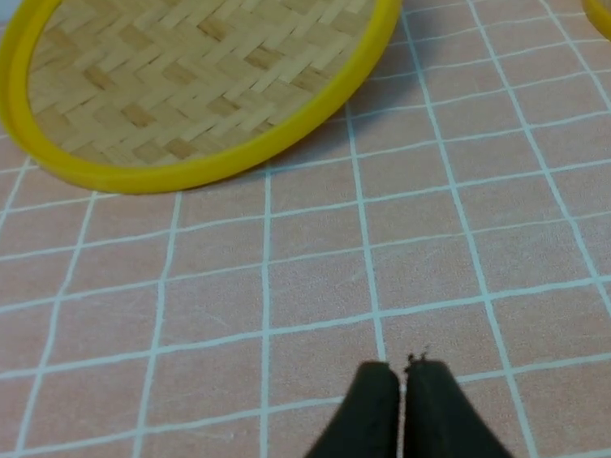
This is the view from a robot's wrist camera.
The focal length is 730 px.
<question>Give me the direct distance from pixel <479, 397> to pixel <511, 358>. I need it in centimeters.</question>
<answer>2.2 cm</answer>
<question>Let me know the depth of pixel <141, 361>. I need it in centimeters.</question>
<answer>I'd estimate 31.6 cm.</answer>
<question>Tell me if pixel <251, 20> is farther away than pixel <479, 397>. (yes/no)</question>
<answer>yes</answer>
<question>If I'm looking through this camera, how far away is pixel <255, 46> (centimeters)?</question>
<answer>The camera is 46.1 cm from pixel <255, 46>.</answer>
